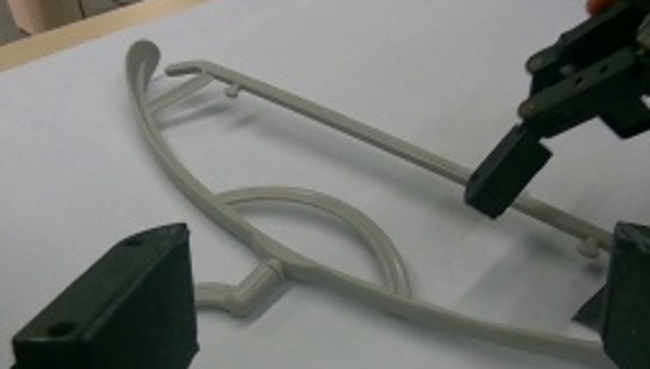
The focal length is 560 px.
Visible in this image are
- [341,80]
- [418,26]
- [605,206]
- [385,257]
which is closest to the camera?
[385,257]

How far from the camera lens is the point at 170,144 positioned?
0.356 metres

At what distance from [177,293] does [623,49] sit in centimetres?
19.1

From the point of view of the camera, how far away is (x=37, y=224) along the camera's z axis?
0.982 ft

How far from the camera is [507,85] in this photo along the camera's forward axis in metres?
0.412

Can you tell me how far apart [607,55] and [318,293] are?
6.31 inches

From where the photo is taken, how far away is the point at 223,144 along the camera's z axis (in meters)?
0.355

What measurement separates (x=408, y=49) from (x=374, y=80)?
0.061m

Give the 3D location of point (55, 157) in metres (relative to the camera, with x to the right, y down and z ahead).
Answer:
(-0.164, -0.016, 0.348)

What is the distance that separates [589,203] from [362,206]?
13.0 centimetres

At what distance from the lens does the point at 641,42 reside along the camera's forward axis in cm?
19.5

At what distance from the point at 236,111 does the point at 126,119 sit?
7.2 cm

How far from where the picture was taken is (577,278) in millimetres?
264

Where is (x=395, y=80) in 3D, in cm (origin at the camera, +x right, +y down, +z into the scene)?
(5.3, -7.7, 42.0)

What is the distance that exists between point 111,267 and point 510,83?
1.267 ft

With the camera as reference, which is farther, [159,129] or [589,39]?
[159,129]

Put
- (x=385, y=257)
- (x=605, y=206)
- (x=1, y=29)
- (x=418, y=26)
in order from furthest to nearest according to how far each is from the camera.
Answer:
(x=1, y=29), (x=418, y=26), (x=605, y=206), (x=385, y=257)

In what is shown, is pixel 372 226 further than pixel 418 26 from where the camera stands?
No

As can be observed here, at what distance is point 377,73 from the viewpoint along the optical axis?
43.0 centimetres

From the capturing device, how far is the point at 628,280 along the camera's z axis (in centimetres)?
8.8

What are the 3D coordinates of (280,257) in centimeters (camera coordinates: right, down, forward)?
(-2.1, 3.5, 26.7)

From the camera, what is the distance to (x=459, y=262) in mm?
274
